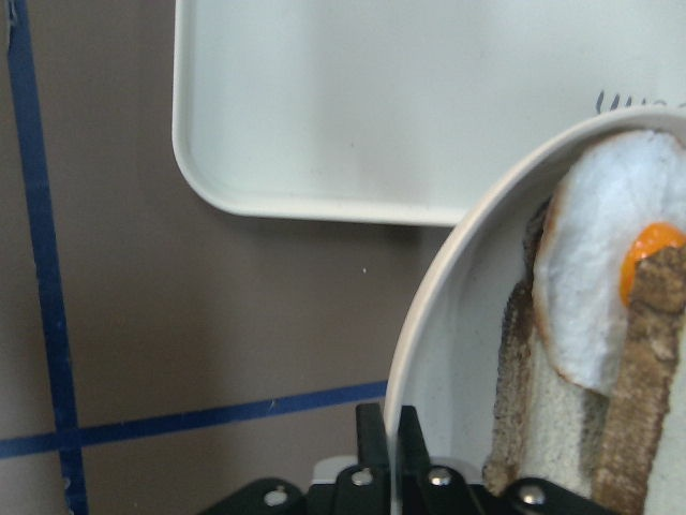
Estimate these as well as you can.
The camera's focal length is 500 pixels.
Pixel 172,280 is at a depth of 24.5 centimetres.
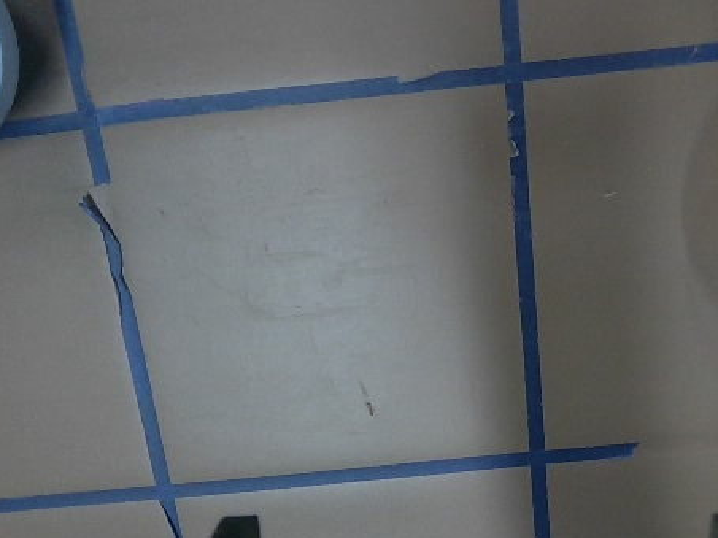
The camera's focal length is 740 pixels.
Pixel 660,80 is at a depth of 39.7 centimetres.
